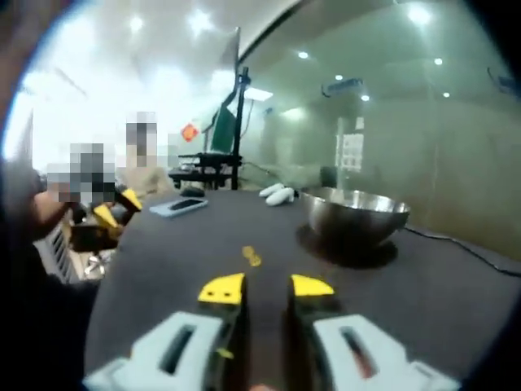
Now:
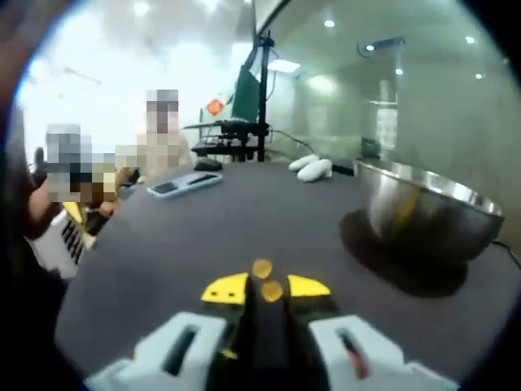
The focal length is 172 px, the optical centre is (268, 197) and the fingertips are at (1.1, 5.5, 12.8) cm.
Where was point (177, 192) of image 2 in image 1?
[173, 213]
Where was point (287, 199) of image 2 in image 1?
[259, 218]
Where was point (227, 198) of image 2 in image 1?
[212, 219]
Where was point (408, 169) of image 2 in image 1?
[340, 191]
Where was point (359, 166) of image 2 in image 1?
[302, 195]
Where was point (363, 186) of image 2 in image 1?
[305, 205]
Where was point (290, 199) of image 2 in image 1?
[261, 218]
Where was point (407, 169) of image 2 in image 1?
[340, 192]
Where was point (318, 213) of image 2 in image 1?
[281, 226]
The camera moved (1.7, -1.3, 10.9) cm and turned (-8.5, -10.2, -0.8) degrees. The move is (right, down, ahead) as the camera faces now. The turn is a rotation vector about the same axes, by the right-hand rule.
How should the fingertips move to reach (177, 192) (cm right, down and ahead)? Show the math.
Same point in image 1: (173, 213)
Lens distortion: too large to triangulate
Estimated depth ≈ 28.4 cm
Right of the camera ≈ -16.7 cm
Down from the camera ≈ -0.9 cm
From the fingertips = (right, down, depth) − fingertips = (-16.7, -0.9, 28.4) − (1.1, 5.5, 12.8) = (-17.8, -6.4, 15.6) cm
If I closed now, would that point be between the fingertips? no
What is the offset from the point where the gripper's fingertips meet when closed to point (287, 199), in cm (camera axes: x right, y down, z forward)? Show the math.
Same point in image 1: (259, 218)
Lens distortion: small
With the camera's turn undone = (259, 218) rotated by (8.5, 10.2, 0.8) degrees = (290, 192)
Disparity in y = 192 − 199 = -7 px, too small to triangulate
Estimated depth ≈ 29.7 cm
Right of the camera = (x − centre x) × depth ÷ focal length = (287 − 268) × 29.7 ÷ 172 = 3.3 cm
Down from the camera = (y − centre y) × depth ÷ focal length = (199 − 197) × 29.7 ÷ 172 = 0.3 cm
From the fingertips = (right, down, depth) − fingertips = (3.3, 0.3, 29.7) − (1.1, 5.5, 12.8) = (2.2, -5.2, 16.9) cm
If I closed now, would that point be between the fingertips? no
